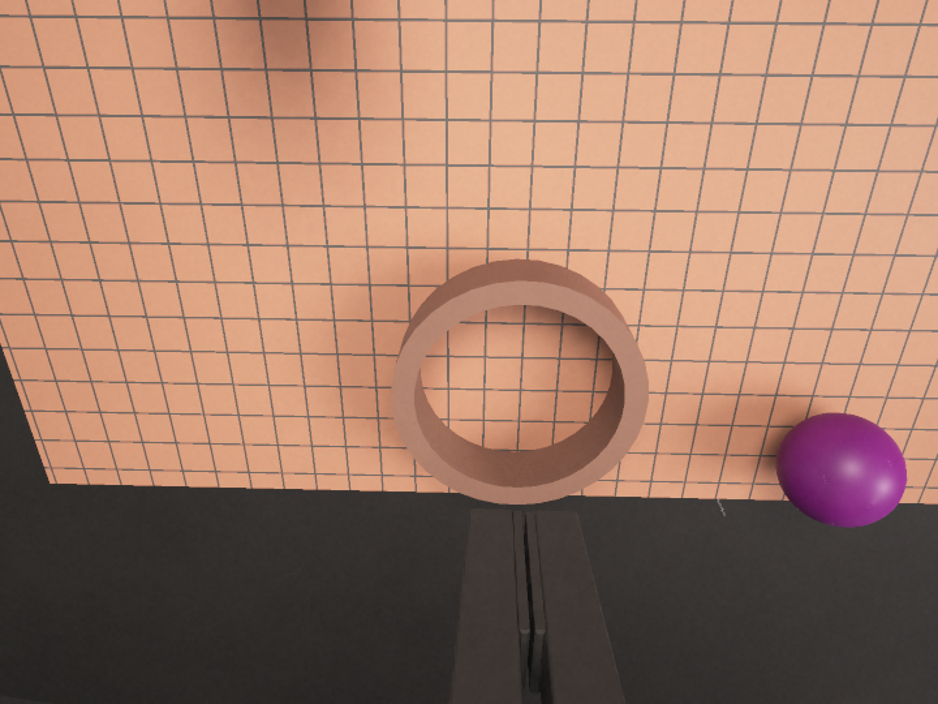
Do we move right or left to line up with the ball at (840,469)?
Right.

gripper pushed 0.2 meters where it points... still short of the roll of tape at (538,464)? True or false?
False.

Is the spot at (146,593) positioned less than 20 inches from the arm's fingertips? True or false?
True.

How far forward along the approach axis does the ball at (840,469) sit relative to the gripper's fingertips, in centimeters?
7.7 centimeters.

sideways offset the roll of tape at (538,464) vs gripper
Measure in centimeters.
Right 1.4 centimeters.

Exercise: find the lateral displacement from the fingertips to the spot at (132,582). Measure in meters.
Left 0.178 meters.

